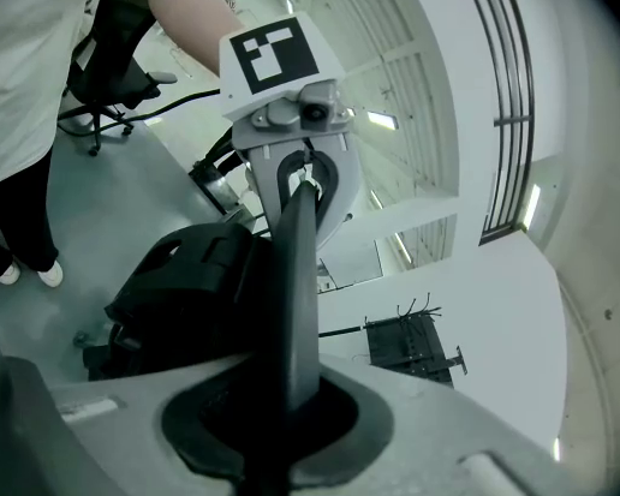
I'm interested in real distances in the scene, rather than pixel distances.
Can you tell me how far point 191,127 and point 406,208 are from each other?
9.316ft

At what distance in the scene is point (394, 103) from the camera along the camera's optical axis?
2.258 metres

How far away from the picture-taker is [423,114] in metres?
1.788

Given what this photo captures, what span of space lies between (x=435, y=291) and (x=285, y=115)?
2.374m

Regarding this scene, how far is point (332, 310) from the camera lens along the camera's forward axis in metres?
2.351

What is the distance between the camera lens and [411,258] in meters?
4.062

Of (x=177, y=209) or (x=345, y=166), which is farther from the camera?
(x=177, y=209)

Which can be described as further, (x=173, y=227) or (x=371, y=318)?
(x=371, y=318)

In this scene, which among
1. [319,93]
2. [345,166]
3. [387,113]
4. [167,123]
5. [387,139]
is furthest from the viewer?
[387,139]

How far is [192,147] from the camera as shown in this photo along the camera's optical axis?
1825 millimetres

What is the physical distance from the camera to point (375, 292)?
2261 millimetres

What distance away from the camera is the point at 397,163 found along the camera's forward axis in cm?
322.6

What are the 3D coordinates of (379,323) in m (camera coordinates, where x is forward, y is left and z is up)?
(1.619, -0.670, -0.708)

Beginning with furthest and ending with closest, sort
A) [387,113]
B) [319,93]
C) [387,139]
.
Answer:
[387,139] → [387,113] → [319,93]

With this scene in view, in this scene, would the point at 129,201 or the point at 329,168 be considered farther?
the point at 129,201

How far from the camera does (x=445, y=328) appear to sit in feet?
5.125

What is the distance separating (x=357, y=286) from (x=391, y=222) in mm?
1031

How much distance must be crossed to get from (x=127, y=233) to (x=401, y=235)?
5.037 metres

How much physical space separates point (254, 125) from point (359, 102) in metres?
4.768

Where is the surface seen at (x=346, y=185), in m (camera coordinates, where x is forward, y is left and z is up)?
(0.155, -0.033, 0.054)

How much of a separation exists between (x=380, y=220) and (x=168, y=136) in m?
2.498

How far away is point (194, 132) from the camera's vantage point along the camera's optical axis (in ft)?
6.308

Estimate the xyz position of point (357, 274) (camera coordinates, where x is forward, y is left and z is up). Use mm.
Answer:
(2998, -796, -435)
